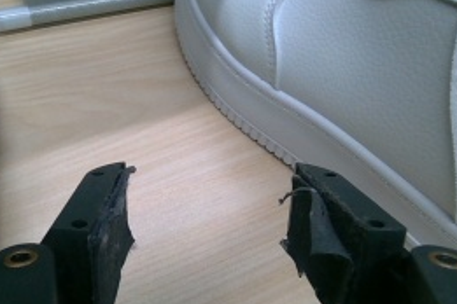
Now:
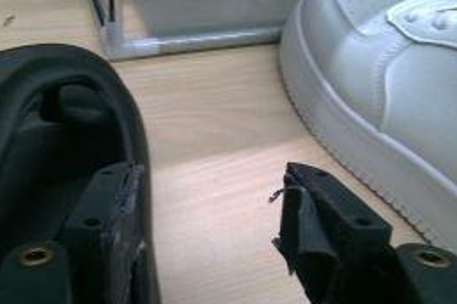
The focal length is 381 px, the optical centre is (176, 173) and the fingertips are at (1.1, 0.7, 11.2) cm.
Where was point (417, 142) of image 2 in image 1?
[314, 96]
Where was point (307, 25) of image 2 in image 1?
out of view
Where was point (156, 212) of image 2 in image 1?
[16, 212]
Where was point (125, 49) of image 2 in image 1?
out of view
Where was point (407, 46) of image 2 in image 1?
out of view
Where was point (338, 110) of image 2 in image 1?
[231, 69]
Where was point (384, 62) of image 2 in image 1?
[272, 5]
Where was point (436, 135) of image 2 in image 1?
[332, 85]
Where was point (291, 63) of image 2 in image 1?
[183, 22]
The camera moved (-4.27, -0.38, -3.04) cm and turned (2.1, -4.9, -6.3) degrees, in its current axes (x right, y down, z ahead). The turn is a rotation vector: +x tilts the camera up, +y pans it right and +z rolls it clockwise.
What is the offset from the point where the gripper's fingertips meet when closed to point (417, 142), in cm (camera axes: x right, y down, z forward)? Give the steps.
Match in image 1: (314, 96)
Lens distortion: small
With the camera's turn undone = (314, 96) rotated by (-2.1, 4.9, 6.3) degrees = (358, 126)
Disparity in x = 358 - 417 = -59 px
Pixels from centre = 358 - 176 = 182 px
Depth = (focal length * move right - pixels from centre * move ahead) / disparity = (381 * (-4.27) - 182 * (-3.04)) / (-59) = (-1626.87 - (-553.28)) / (-59) = -1073.59 / (-59) = 18.2 cm
Right of the camera = (x - centre x) * depth / focal length = (417 - 176) * 18.2 / 381 = 11.5 cm
Down from the camera = (y - centre y) * depth / focal length = (142 - 173) * 18.2 / 381 = -1.5 cm
Offset = (right, down, depth) - fingertips = (11.5, -1.5, 18.2) - (1.1, 0.7, 11.2) = (10.4, -2.2, 7.0) cm
Between the fingers? no
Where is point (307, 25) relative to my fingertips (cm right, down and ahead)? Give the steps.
Match in image 1: out of view, so can't triangulate
Depth by eye ≈ 23.5 cm
Right of the camera ≈ 8.1 cm
Down from the camera ≈ -9.3 cm
Offset = (right, down, depth) - fingertips = (8.1, -9.3, 23.5) - (1.1, 0.7, 11.2) = (7.0, -10.0, 12.3) cm
Between the fingers? no
